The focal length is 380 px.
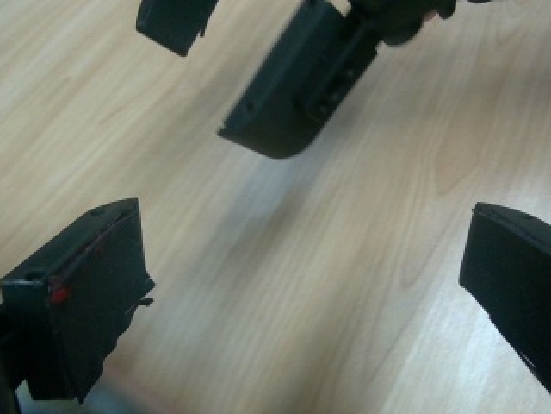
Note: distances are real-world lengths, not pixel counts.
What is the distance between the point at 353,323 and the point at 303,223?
5.9 cm

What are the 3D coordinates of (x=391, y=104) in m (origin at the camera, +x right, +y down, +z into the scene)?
(0.075, -0.066, 0.243)

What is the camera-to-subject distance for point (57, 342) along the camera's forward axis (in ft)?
0.199

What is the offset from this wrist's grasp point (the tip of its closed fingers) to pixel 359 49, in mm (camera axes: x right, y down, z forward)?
(13, -46, -23)

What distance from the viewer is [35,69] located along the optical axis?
11.73 inches

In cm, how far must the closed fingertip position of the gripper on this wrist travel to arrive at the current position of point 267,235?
9.8

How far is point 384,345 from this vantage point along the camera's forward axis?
17.8cm

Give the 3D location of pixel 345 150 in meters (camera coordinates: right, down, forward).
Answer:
(0.043, -0.034, 0.231)

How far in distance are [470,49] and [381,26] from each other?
21.3 centimetres

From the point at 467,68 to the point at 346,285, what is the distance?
0.171 meters

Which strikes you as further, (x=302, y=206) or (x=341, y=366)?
(x=302, y=206)

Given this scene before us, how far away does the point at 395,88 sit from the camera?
0.249 meters

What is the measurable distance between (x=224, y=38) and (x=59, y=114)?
13.6cm

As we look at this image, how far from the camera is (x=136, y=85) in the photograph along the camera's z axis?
0.908 feet

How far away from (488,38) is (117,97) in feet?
0.877

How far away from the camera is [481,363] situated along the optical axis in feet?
0.560

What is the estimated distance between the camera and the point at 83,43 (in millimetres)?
306

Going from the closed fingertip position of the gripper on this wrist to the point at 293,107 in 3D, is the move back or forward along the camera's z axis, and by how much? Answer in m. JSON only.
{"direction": "back", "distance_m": 0.020}

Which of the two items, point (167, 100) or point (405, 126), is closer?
point (405, 126)

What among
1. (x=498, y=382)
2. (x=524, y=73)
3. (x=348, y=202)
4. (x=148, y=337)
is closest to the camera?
(x=498, y=382)

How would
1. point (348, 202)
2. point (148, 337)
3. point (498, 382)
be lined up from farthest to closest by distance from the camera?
1. point (348, 202)
2. point (148, 337)
3. point (498, 382)

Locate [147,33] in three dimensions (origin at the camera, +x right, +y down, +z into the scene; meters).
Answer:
(-0.052, -0.070, 0.149)

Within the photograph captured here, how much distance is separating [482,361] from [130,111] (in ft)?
0.854

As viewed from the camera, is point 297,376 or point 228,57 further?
point 228,57

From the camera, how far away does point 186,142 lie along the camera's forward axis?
24.7cm

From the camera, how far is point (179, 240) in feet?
0.703

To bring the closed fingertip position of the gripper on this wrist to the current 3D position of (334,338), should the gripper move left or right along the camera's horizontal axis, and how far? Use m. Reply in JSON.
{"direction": "right", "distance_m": 0.021}
